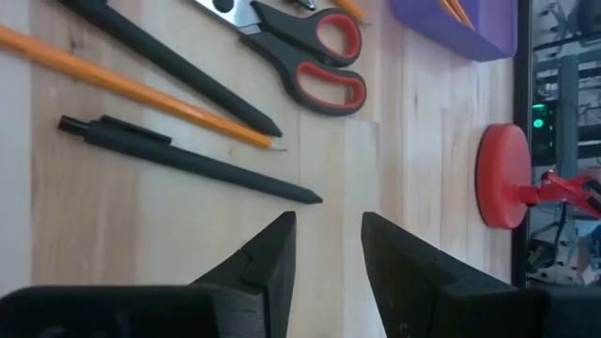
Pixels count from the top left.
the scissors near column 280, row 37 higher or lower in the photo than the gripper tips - Higher
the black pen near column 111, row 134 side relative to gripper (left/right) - Left
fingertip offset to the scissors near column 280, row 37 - Left by 2.4 centimeters, up by 6.7 centimeters, forward by 10.4 centimeters
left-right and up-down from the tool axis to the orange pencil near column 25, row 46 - Left by 11.3 centimeters, up by 6.0 centimeters
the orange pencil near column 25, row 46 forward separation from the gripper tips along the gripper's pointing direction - 2.5 centimeters
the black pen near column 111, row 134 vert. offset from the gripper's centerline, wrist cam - Up by 2.6 centimeters
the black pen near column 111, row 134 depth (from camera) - 12.6 centimeters
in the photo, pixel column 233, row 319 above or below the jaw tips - Below
